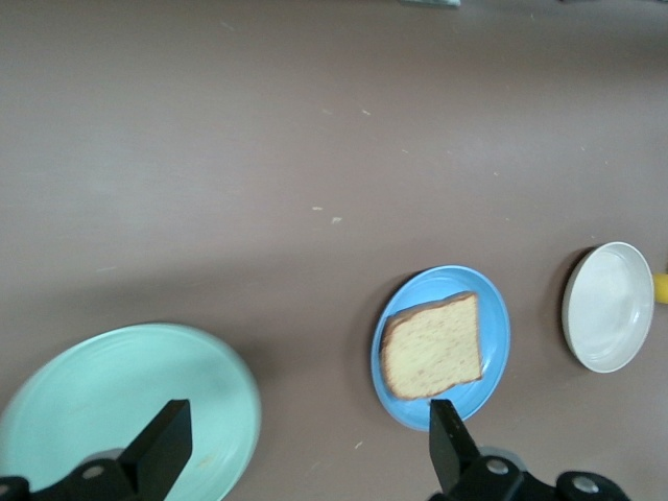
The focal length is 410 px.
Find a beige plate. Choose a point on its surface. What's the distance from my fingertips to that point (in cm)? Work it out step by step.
Where the fingertips would meet: pixel (312, 407), depth ≈ 16.4 cm
Beige plate: pixel (610, 306), depth ≈ 62.3 cm
Ahead = object depth − fingertip depth = 62.3 − 16.4 = 45.9 cm
Right of the fingertips ≈ 43.4 cm
Down from the fingertips ≈ 1.8 cm
Total distance = √(ahead² + right² + down²) = √(45.9² + 43.4² + 1.8²) = 63.2 cm
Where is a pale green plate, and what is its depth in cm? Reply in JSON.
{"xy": [103, 397], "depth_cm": 34.9}
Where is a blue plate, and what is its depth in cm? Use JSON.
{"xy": [492, 312], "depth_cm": 50.6}
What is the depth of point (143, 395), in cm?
36.2
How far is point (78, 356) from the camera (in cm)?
33.1
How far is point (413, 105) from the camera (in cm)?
46.0
